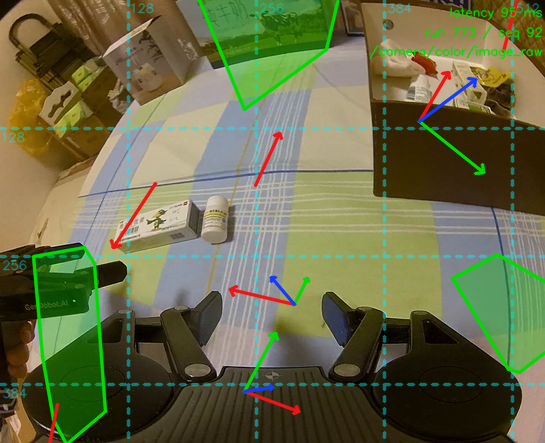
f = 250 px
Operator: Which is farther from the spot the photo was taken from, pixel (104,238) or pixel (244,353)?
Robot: Pixel (104,238)
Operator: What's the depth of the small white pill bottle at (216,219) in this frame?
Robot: 260mm
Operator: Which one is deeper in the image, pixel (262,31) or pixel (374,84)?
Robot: Pixel (262,31)
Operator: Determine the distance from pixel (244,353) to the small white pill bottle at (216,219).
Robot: 135mm
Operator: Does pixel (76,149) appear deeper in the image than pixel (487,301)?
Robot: Yes
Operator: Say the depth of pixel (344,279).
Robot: 216mm
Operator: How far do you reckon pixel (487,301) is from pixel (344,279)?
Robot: 140mm
